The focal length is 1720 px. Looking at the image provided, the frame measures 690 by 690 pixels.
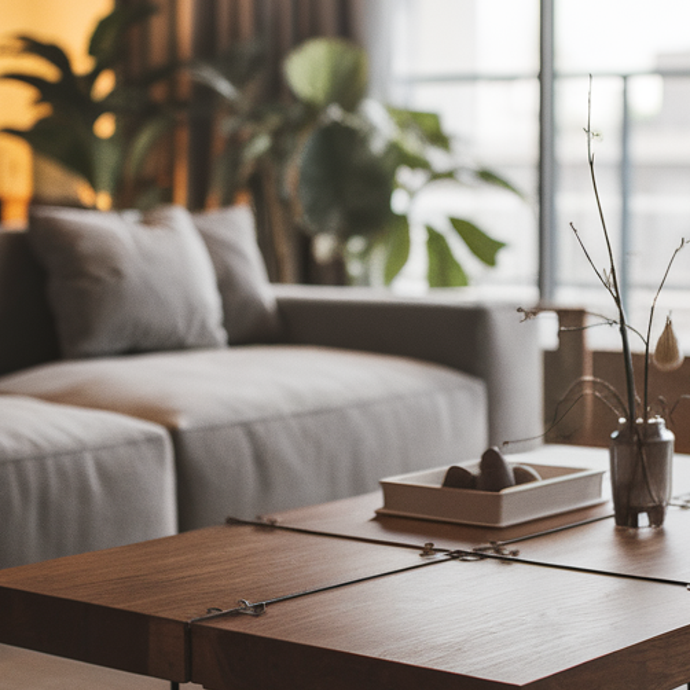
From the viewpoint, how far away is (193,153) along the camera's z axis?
19.4 feet

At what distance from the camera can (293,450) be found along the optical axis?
3.39 metres

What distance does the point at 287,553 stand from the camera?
7.23 feet

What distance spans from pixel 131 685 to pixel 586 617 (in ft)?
3.35

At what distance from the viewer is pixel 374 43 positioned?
222 inches

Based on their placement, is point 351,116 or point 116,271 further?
point 351,116

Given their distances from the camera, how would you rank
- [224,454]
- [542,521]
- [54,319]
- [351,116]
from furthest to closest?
[351,116] > [54,319] > [224,454] > [542,521]

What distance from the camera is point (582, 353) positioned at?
4.13m

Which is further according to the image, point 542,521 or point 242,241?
point 242,241

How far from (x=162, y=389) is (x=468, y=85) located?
280 cm

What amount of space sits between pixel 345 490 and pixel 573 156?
2705 mm

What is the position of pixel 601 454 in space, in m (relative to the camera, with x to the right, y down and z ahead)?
(0.43, 0.18, 2.88)

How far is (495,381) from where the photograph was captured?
13.0ft

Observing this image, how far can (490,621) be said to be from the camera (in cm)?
183

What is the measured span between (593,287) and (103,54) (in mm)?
1803

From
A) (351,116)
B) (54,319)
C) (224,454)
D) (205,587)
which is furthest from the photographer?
(351,116)

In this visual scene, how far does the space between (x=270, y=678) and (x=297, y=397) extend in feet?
5.61

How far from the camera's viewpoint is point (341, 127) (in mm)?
5239

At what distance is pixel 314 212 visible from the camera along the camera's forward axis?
520 centimetres

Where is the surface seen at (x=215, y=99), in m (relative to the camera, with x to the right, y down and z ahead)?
(-0.44, -0.83, 5.82)

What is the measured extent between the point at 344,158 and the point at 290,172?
289 millimetres

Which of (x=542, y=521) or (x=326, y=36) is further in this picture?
(x=326, y=36)

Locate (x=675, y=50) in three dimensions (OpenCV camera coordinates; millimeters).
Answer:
(1097, -979, 5639)
